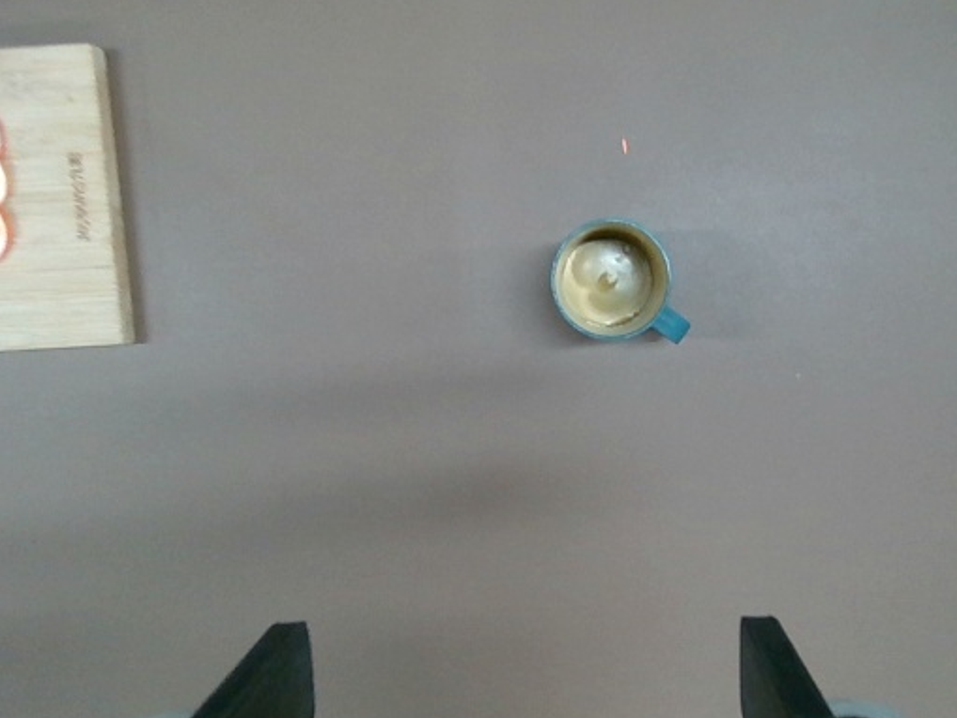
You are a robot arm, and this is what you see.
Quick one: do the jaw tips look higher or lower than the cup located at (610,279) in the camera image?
Lower.
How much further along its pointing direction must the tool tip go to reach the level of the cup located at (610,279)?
430 mm.
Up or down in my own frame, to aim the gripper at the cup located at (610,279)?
Up.
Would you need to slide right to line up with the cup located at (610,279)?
yes
